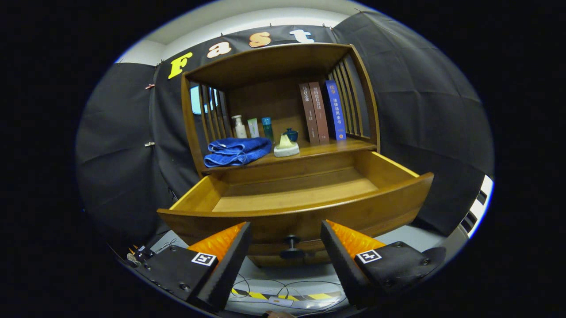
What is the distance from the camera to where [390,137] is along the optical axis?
747mm

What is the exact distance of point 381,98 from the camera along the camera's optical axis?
71.0cm

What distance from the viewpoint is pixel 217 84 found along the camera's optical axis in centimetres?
47.8

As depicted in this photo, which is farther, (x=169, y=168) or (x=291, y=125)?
(x=169, y=168)

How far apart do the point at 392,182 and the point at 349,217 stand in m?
0.18

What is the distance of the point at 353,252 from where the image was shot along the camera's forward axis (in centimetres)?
7.4

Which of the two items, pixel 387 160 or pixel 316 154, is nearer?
pixel 387 160

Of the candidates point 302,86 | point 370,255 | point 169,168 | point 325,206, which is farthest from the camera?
point 169,168

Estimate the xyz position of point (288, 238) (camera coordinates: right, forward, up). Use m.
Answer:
(0.003, 0.166, -0.110)

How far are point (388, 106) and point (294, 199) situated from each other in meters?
0.89

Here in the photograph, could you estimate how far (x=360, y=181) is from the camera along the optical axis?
38.2 centimetres

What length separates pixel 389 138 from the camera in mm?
756

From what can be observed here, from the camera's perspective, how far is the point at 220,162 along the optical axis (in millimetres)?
392

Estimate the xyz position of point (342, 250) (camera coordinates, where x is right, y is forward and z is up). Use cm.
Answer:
(3.9, 7.9, -6.9)

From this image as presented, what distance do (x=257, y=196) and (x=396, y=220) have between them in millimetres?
352

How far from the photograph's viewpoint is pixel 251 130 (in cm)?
60.9

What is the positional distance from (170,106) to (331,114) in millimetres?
1347
